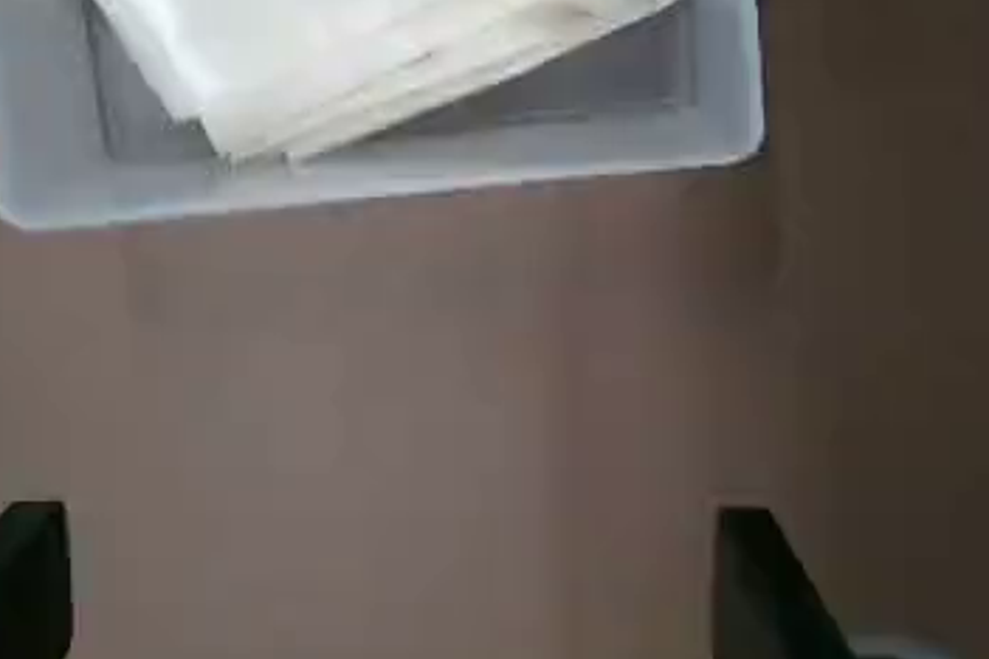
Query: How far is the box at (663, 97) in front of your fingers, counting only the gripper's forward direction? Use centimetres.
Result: Estimated 39.2 centimetres.
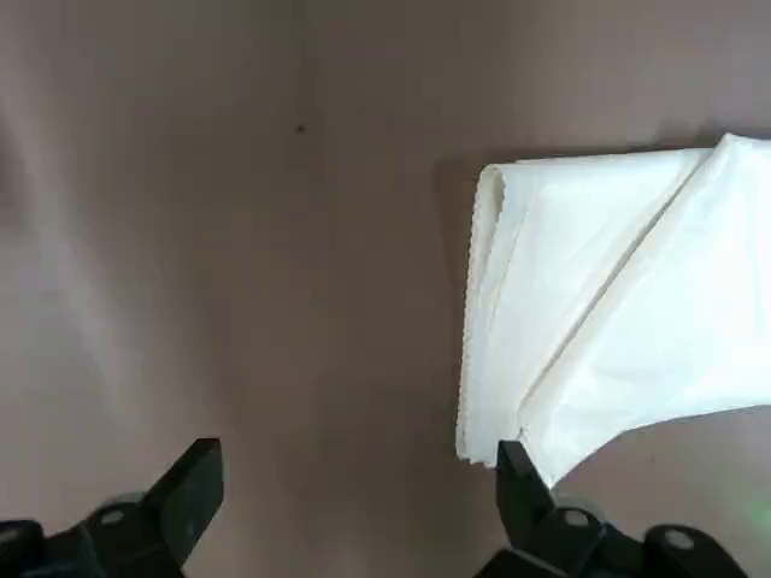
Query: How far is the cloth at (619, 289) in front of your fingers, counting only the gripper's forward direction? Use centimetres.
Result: Estimated 19.5 centimetres.
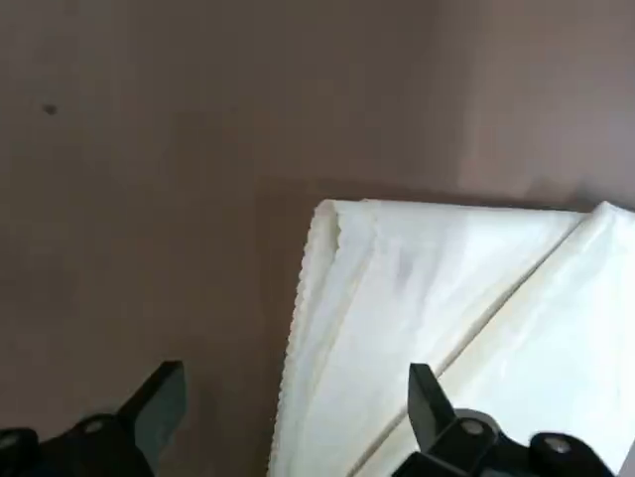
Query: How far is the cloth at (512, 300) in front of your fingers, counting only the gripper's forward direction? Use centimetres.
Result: Estimated 8.6 centimetres.
